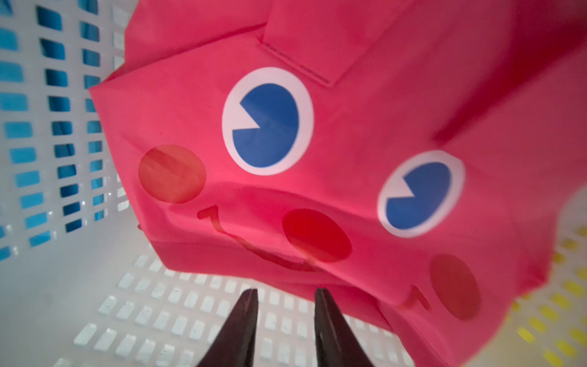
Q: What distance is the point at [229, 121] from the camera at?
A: 4 inches
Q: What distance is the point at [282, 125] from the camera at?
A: 4 inches
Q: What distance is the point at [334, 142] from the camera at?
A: 5 inches
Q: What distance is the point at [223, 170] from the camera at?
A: 5 inches
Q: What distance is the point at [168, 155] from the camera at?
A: 5 inches
